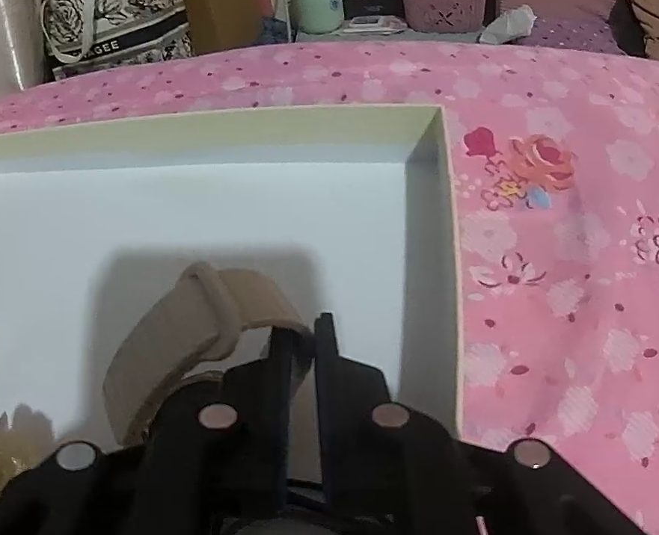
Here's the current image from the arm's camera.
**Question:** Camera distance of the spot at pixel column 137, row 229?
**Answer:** 210 millimetres from the camera.

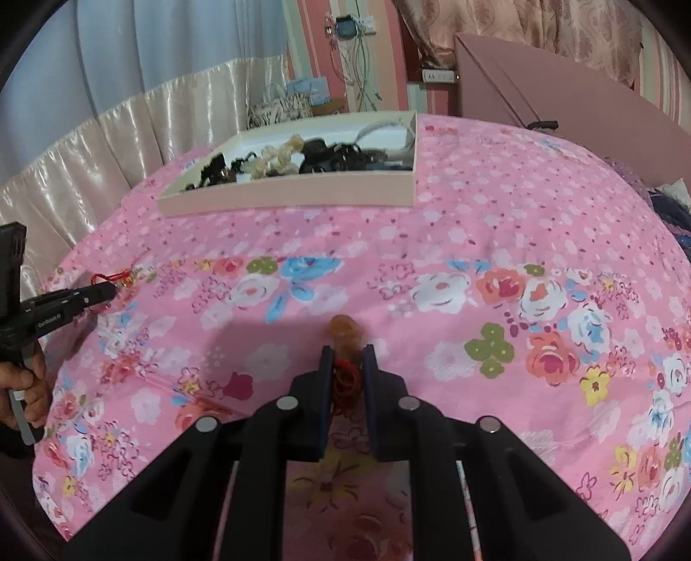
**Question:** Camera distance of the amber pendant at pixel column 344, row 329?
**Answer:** 134 millimetres from the camera.

